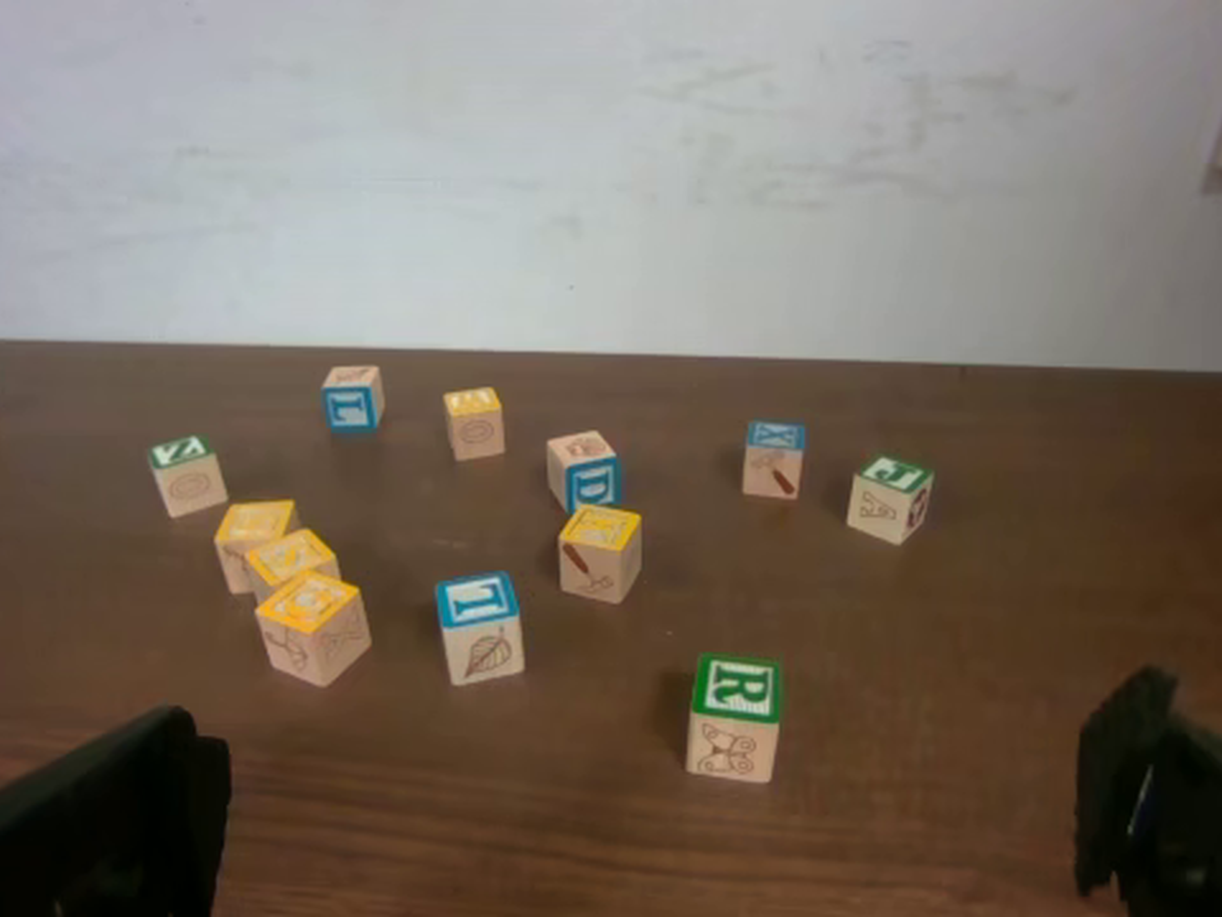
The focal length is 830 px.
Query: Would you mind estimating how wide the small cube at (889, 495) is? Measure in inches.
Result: 1.4
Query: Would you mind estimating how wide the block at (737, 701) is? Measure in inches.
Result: 1.1
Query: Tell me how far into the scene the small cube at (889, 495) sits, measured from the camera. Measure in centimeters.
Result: 40.6
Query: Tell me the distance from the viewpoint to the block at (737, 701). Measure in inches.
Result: 11.2
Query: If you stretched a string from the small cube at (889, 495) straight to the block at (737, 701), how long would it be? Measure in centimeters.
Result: 16.7
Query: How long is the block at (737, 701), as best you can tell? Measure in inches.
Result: 1.7
